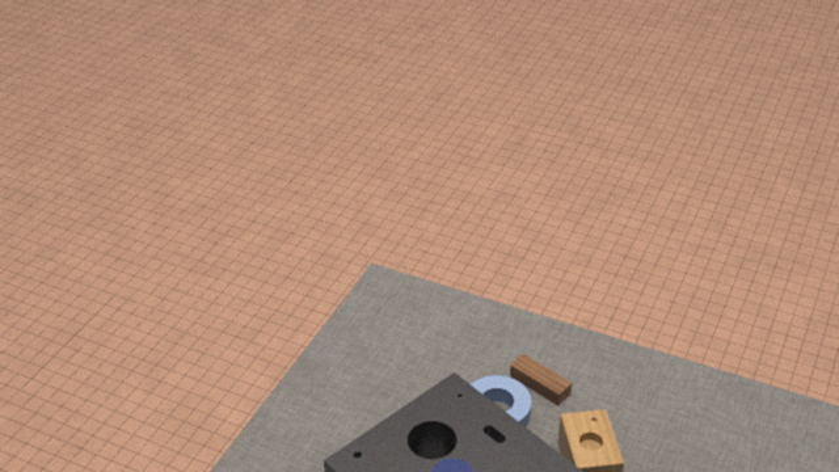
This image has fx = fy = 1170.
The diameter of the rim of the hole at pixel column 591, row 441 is 21 mm.
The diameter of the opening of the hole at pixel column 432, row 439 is 43 mm.
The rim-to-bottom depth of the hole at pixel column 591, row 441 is 10 mm.
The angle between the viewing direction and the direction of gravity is 51°.
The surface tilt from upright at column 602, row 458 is 88°.
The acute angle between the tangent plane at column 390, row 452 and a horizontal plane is 0°.
